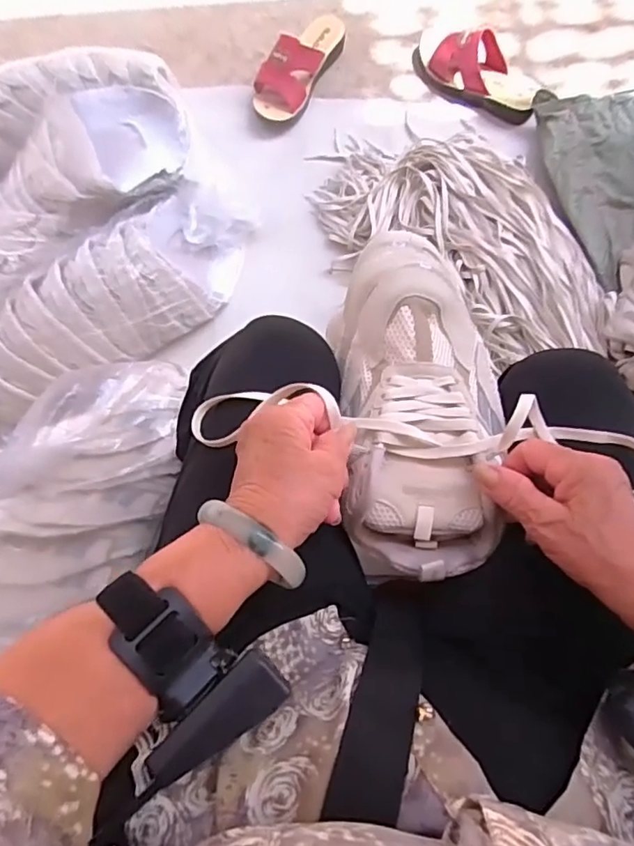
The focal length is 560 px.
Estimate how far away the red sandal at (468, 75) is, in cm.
92.4
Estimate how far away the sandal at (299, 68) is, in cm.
92.6
